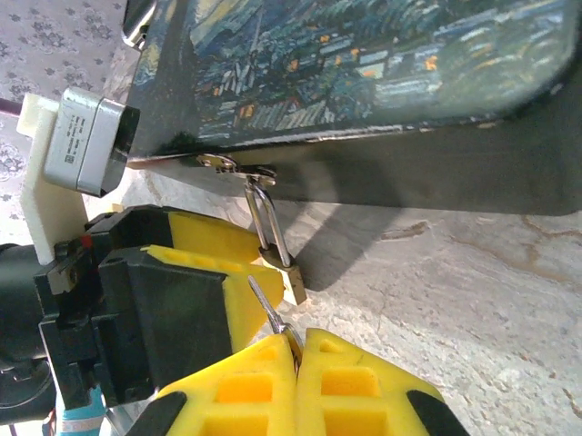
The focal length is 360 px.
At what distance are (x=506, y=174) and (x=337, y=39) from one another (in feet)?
0.205

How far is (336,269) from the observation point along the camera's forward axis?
19.2 cm

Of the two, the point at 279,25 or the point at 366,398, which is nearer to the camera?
the point at 366,398

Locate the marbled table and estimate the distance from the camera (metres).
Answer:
(474, 301), 0.142 metres

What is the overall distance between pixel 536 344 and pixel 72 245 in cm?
18.3

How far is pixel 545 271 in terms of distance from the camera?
0.128 meters

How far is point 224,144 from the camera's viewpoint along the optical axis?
0.453 feet

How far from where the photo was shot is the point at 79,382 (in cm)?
13.1

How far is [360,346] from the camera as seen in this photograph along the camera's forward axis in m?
0.171

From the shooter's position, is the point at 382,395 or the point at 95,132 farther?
the point at 95,132

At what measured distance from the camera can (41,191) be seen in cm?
13.4

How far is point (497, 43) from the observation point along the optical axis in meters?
0.071

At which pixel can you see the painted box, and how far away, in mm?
[382, 64], 91 mm

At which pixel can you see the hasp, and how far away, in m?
[226,164], 0.151 m

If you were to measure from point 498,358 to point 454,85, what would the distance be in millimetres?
107

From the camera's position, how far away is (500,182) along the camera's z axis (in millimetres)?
106

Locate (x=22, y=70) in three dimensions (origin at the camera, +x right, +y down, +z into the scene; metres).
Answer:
(-0.443, -0.241, 0.576)

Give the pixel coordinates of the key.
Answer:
(266, 307)

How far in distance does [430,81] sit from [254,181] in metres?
0.098

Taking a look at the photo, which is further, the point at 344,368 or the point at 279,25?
the point at 279,25

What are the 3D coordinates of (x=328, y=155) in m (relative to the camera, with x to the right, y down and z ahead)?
(0.012, -0.020, 0.115)
